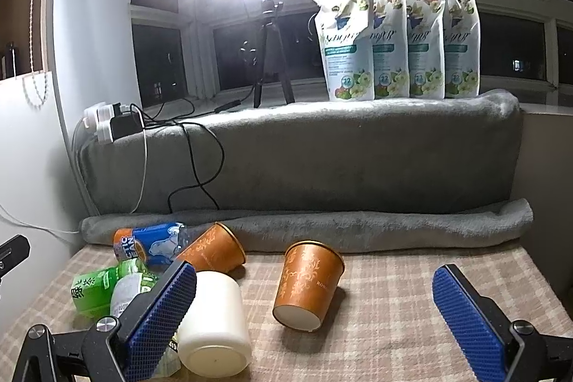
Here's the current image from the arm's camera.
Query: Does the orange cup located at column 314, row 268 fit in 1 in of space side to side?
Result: no
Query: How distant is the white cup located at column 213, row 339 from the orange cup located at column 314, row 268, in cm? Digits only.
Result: 13.3
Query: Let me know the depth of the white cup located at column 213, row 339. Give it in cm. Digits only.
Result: 21.0
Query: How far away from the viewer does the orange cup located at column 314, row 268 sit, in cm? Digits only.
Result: 30.1
